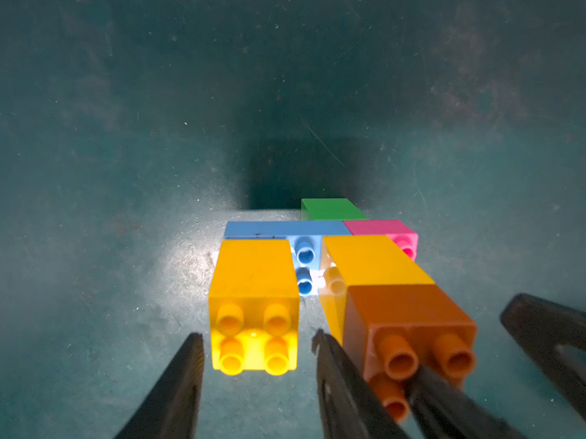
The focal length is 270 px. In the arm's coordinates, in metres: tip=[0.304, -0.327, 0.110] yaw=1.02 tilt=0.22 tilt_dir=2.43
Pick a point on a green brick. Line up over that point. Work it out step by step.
Green brick: at (318, 209)
Where the gripper would land: (260, 353)
Error right in the picture ≈ 0.037 m
Error up in the picture ≈ 0.027 m
Picture right, in the arm's axes = (cos(yaw), sin(yaw)) = (cos(1.02), sin(1.02)) = (0.523, 0.852)
Picture up, in the arm's axes = (-sin(yaw), cos(yaw)) = (-0.852, 0.523)
Move = error right × picture right + error up × picture up = 0.037 × (0.523, 0.852) + 0.027 × (-0.852, 0.523) = (-0.004, 0.046) m
Target = tip + move = (0.304, -0.327) + (-0.004, 0.046) = (0.300, -0.281) m
Distance to move = √((-0.004)² + 0.046²) = 0.046 m
Already lined up (within 0.02 m)? 0.046 ≥ 0.02, so no
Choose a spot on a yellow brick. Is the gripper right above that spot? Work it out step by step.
Yellow brick: at (253, 288)
Where the gripper would land: (260, 353)
Error right in the picture ≈ -0.002 m
Error up in the picture ≈ 0.021 m
Picture right, in the arm's axes = (cos(yaw), sin(yaw)) = (cos(1.02), sin(1.02)) = (0.523, 0.852)
Picture up, in the arm's axes = (-sin(yaw), cos(yaw)) = (-0.852, 0.523)
Move = error right × picture right + error up × picture up = -0.002 × (0.523, 0.852) + 0.021 × (-0.852, 0.523) = (-0.019, 0.009) m
Target = tip + move = (0.304, -0.327) + (-0.019, 0.009) = (0.285, -0.318) m
Distance to move = √((-0.019)² + 0.009²) = 0.021 m
Lined up (within 0.02 m)? 0.021 ≥ 0.02, so no
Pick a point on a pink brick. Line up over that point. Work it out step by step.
Pink brick: at (390, 228)
Where the gripper would land: (260, 353)
Error right in the picture ≈ 0.066 m
Error up in the picture ≈ 0.026 m
Picture right, in the arm's axes = (cos(yaw), sin(yaw)) = (cos(1.02), sin(1.02)) = (0.523, 0.852)
Picture up, in the arm's axes = (-sin(yaw), cos(yaw)) = (-0.852, 0.523)
Move = error right × picture right + error up × picture up = 0.066 × (0.523, 0.852) + 0.026 × (-0.852, 0.523) = (0.012, 0.070) m
Target = tip + move = (0.304, -0.327) + (0.012, 0.070) = (0.316, -0.257) m
Distance to move = √(0.012² + 0.070²) = 0.071 m
Already lined up (within 0.02 m)? 0.071 ≥ 0.02, so no
